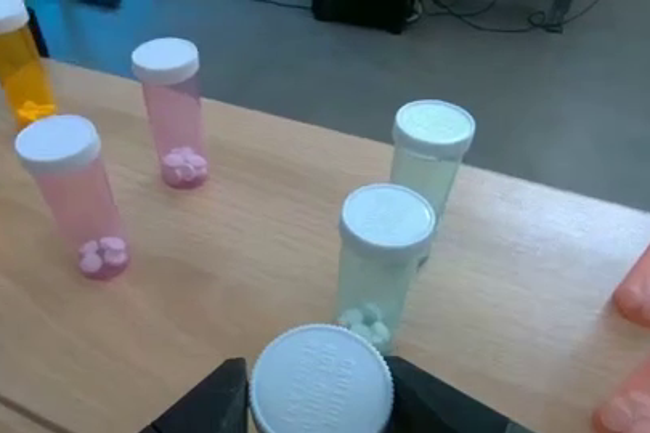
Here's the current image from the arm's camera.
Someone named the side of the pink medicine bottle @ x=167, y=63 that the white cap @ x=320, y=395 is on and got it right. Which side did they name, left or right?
Right
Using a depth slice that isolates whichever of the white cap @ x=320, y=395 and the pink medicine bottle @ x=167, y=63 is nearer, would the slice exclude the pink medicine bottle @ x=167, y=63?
Yes
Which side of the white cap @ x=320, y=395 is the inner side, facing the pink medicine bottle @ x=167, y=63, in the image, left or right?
Left
